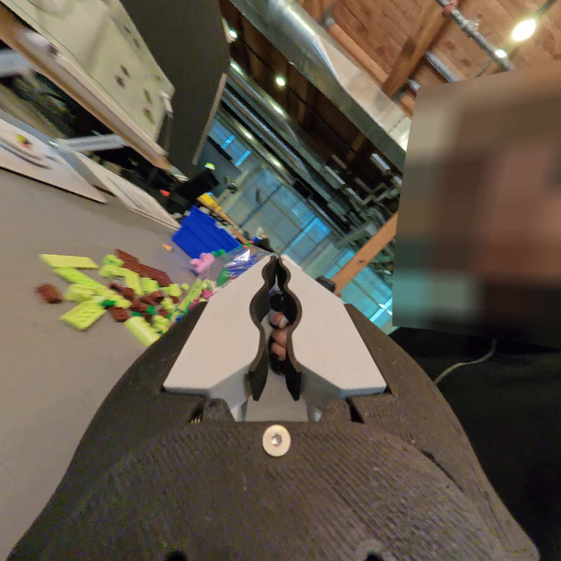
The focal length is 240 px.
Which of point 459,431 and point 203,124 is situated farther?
point 203,124

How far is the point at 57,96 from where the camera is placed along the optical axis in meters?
4.02

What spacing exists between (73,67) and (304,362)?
380 millimetres

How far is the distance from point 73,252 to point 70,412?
0.19 meters

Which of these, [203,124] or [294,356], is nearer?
[294,356]

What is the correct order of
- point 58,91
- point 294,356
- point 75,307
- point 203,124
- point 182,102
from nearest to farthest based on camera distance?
point 294,356
point 75,307
point 182,102
point 203,124
point 58,91

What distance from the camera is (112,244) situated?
1.102ft

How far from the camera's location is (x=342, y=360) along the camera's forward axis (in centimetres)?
7.2

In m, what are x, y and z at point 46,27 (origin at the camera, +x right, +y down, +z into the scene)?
(-0.224, -0.243, 0.226)

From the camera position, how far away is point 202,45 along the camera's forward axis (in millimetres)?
444

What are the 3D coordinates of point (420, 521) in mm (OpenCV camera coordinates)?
(24, 41, 40)

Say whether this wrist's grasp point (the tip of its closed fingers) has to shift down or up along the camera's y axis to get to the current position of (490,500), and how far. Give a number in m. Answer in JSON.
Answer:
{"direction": "down", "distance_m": 0.057}

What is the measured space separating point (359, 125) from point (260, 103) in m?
2.88

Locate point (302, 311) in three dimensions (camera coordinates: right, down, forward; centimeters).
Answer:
(0.9, 1.2, 9.2)

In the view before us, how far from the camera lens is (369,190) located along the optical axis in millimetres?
4375

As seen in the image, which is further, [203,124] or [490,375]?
[203,124]

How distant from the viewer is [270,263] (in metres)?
0.12

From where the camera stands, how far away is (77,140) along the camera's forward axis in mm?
401

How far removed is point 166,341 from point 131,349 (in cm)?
16.6

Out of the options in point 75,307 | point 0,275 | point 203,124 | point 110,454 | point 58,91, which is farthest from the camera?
point 58,91

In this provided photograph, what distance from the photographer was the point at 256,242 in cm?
190.7

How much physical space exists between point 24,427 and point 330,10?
4371 mm

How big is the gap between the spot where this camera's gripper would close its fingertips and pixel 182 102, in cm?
47.7

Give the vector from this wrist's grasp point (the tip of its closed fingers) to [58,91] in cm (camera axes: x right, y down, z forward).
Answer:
(-382.1, -324.7, 390.5)

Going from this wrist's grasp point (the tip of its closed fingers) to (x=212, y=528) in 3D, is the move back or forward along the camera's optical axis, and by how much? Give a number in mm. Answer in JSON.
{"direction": "back", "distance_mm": 113}

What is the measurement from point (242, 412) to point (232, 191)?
4199 mm

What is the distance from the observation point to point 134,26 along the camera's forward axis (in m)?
0.31
